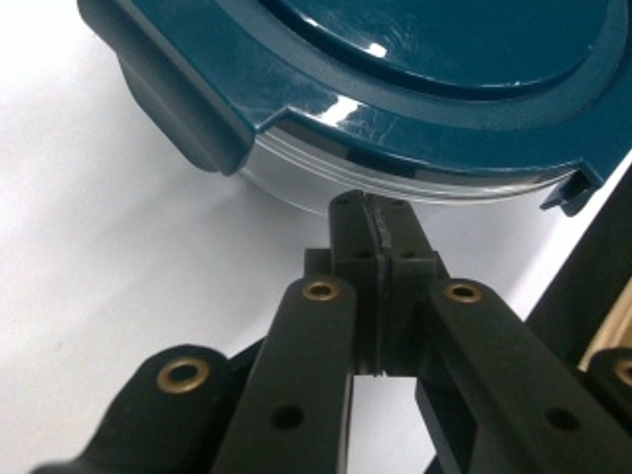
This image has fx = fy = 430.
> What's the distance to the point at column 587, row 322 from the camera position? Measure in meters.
approximately 0.232 meters
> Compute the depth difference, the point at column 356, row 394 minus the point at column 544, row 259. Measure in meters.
approximately -0.035 meters
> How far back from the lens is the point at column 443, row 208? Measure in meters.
approximately 0.164 meters
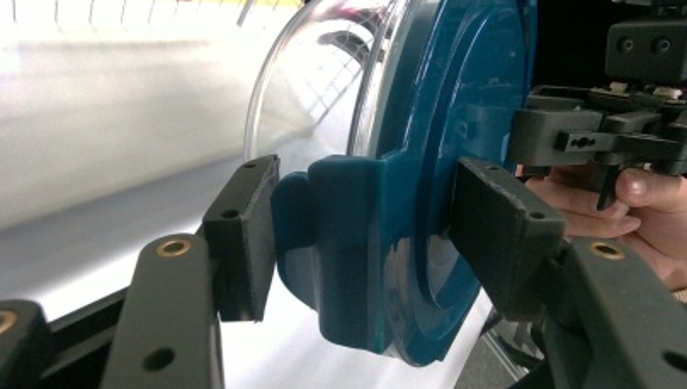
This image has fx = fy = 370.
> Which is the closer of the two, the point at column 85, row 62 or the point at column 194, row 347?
the point at column 194, row 347
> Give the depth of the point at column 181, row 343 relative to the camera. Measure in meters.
approximately 0.053 meters
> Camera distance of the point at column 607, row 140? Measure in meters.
approximately 0.162 meters
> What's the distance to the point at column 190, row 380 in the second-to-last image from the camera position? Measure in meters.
approximately 0.061 meters
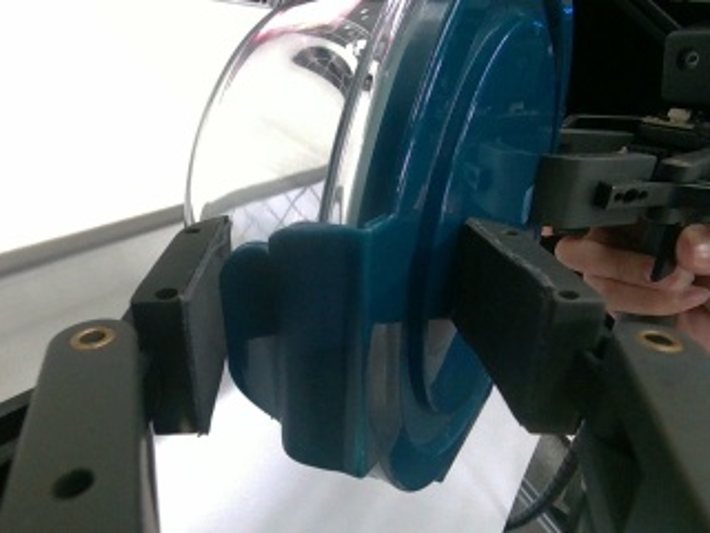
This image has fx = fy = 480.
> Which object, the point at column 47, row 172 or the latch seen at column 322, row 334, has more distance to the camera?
the point at column 47, row 172
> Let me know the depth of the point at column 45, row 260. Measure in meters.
approximately 0.333 meters
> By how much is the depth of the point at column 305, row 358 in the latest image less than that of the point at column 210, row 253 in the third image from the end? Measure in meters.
0.041 meters
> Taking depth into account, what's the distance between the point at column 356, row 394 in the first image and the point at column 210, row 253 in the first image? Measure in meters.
approximately 0.063 meters
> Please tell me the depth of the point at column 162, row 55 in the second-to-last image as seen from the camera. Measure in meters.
approximately 0.341 meters
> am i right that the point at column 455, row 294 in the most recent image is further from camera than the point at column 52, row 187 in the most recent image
no
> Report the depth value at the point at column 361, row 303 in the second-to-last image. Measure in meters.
approximately 0.095 meters
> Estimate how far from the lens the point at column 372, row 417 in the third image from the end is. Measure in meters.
approximately 0.130 meters
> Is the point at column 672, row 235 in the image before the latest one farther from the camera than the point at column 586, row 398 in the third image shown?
yes
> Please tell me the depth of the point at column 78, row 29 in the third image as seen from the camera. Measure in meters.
approximately 0.480 meters
